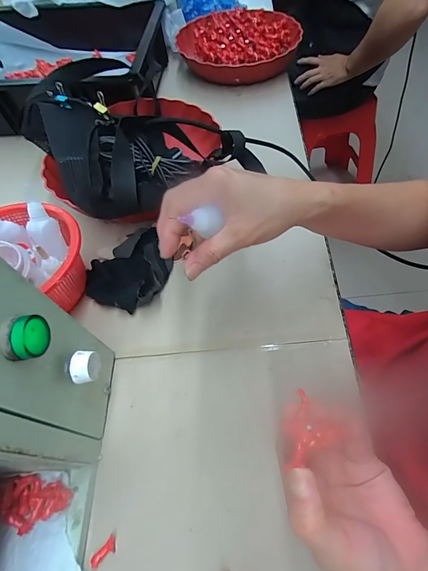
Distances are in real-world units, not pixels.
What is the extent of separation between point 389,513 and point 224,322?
232mm

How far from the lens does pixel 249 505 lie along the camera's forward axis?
0.286m

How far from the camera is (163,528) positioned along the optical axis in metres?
0.290

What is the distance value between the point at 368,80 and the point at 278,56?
1.354 ft

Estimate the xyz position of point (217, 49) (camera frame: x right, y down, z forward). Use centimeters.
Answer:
(1.7, -43.4, 62.3)

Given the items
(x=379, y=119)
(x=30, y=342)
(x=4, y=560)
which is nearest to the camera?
(x=30, y=342)

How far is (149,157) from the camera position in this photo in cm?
37.7

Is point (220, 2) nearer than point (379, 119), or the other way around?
point (220, 2)

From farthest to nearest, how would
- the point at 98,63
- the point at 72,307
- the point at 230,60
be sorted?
1. the point at 230,60
2. the point at 98,63
3. the point at 72,307

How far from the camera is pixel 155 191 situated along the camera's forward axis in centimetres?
38.2

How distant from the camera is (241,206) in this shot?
0.841 feet

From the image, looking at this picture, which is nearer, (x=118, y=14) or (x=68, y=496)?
(x=68, y=496)

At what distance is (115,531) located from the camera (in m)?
0.295

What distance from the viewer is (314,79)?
0.822 m

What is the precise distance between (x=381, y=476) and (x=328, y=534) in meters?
0.068

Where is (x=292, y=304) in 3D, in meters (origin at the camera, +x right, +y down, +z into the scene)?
(0.097, 0.021, 0.382)

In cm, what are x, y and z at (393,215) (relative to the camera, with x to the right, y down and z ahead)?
(18.7, -7.2, 31.8)

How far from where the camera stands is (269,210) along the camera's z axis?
25.9 cm

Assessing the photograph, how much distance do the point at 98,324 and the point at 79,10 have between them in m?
0.670

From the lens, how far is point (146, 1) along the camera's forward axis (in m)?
0.670

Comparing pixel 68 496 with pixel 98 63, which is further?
pixel 98 63

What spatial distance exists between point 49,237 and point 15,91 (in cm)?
29.1

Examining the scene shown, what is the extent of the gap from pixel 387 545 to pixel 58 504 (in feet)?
0.817
